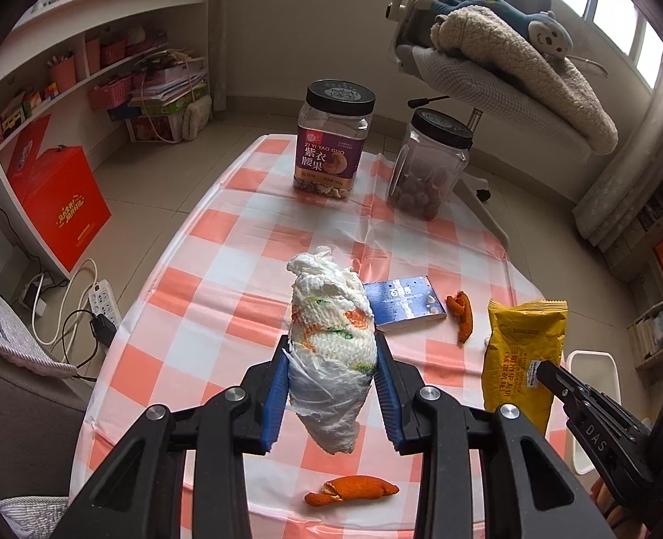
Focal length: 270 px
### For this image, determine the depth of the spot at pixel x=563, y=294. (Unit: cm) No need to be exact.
75

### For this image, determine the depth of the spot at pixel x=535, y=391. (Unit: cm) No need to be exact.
16

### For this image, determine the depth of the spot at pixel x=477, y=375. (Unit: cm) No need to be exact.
28

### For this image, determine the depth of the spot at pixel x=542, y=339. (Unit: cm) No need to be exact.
17

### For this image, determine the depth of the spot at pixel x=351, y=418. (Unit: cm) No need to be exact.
10

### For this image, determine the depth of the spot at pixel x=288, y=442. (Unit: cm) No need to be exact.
22

